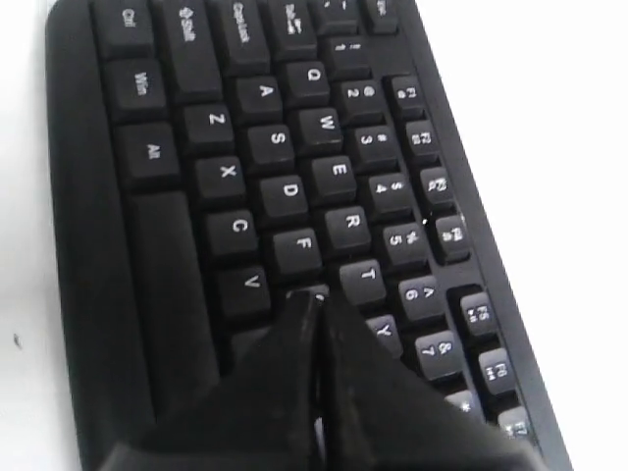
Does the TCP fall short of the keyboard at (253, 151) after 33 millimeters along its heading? yes
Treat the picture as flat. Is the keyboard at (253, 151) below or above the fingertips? above
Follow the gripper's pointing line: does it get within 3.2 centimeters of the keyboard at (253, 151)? no
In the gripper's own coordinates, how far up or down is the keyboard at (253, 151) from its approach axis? up by 37 millimeters
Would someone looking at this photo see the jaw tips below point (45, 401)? no
